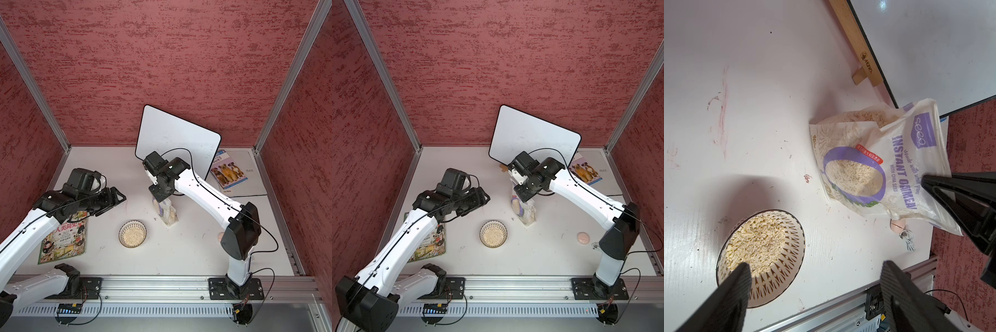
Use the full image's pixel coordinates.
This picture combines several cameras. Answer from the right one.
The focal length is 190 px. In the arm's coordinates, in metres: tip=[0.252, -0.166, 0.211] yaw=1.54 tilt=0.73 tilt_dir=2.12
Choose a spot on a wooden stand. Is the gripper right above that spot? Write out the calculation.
Wooden stand: at (857, 43)
Where the gripper would land: (728, 193)
Offset right in the picture ~ 0.194 m
Offset up in the picture ~ 0.218 m
Picture right, in the arm's axes = (cos(yaw), sin(yaw)) = (cos(1.54), sin(1.54)) = (0.031, 1.000)
Picture up, in the arm's axes = (-sin(yaw), cos(yaw)) = (-1.000, 0.031)
Move = offset right * picture right + offset up * picture up = 0.194 * (0.031, 1.000) + 0.218 * (-1.000, 0.031) = (-0.212, 0.201) m
Target = tip + move = (0.252, -0.166) + (-0.212, 0.201) = (0.040, 0.035) m
Distance to move = sqrt((-0.212)**2 + 0.201**2) = 0.292 m
Lined up (within 0.02 m)? 0.292 >= 0.02, so no
